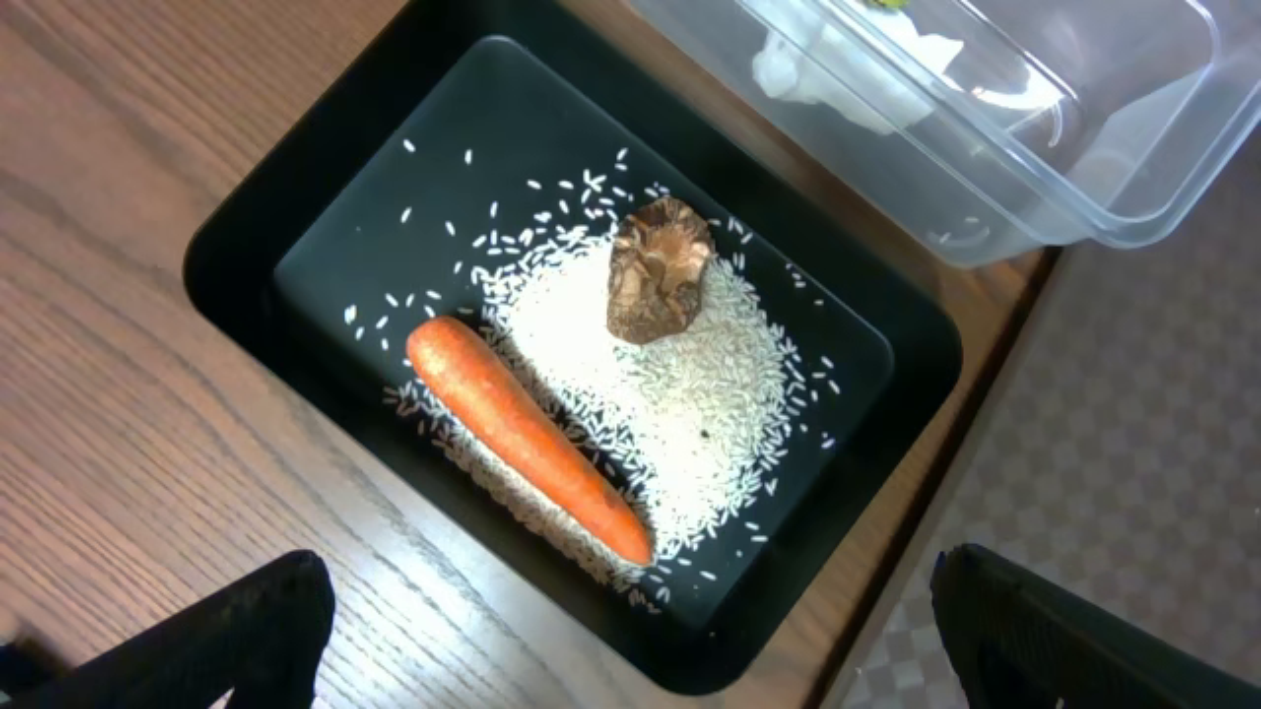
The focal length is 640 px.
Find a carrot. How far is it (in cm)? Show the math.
Position in the image: (462, 371)
Edges: (419, 326), (647, 564)
Apparent size = sqrt((647 - 419)**2 + (564 - 326)**2) = 330 px
Actual size ~ 13.5 cm
Distance = focal length * actual size / apparent size = 640 * 13.5 / 330 = 26.2 cm
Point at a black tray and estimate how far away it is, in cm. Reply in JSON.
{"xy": [487, 77], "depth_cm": 29.6}
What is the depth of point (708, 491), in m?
0.28
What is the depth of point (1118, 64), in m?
0.28
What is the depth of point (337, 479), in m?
0.28
